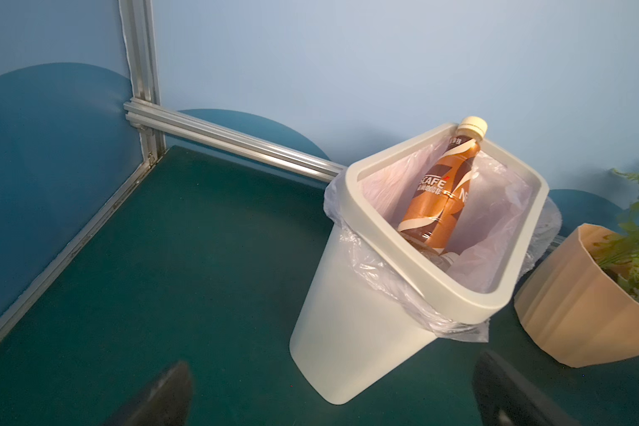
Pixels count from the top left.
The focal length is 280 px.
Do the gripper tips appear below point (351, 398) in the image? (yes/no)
No.
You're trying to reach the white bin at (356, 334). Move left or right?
Right.
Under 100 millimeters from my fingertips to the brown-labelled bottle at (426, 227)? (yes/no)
No.
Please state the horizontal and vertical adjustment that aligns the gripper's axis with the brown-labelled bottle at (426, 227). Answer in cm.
Right by 11.3 centimeters, down by 7.6 centimeters.
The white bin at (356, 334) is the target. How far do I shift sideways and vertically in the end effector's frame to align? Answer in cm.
Right by 2.8 centimeters, down by 12.6 centimeters.
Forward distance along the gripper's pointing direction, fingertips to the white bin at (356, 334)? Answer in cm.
11.7 centimeters.
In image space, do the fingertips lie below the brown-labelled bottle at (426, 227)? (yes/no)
Yes.
